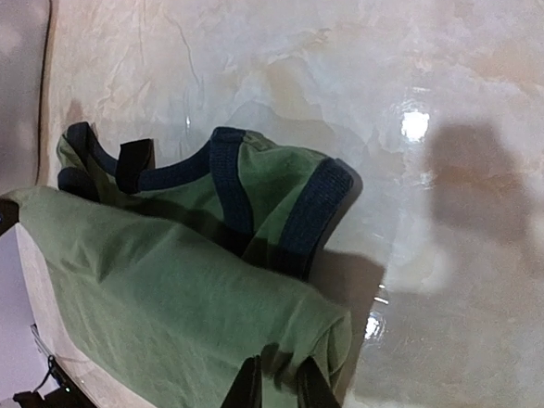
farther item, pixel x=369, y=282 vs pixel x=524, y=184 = pixel x=369, y=282
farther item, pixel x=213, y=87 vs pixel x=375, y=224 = pixel x=213, y=87
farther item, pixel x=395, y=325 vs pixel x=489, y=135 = pixel x=395, y=325
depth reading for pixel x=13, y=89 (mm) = 272
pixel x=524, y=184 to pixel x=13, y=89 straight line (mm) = 467
